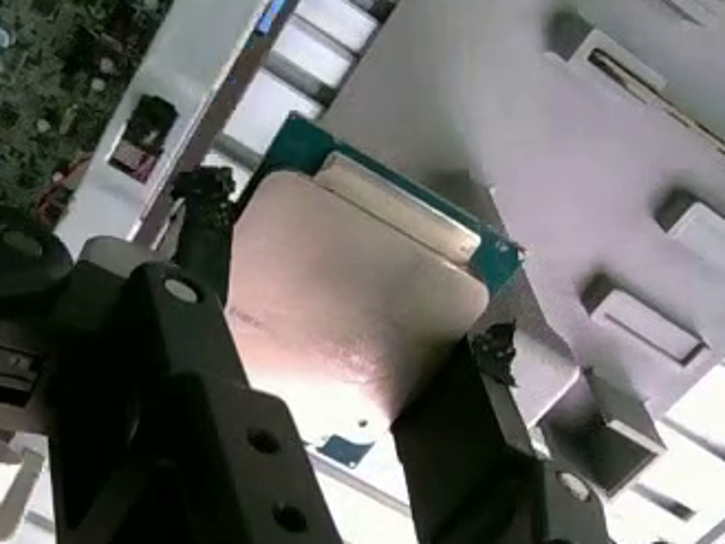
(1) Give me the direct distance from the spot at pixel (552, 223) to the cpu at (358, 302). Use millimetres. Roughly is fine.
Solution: 260 mm
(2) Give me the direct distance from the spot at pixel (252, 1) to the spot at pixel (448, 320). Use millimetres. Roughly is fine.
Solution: 83 mm
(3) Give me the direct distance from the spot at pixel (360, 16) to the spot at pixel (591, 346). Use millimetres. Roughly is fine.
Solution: 183 mm
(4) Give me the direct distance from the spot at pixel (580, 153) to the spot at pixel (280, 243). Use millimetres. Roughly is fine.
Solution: 263 mm
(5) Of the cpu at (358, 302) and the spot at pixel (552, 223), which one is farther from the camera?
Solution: the spot at pixel (552, 223)
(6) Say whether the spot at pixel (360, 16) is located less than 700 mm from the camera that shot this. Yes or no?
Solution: yes
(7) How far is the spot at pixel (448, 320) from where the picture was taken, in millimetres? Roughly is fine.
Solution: 147 mm
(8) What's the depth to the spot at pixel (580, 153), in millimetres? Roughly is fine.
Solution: 378 mm
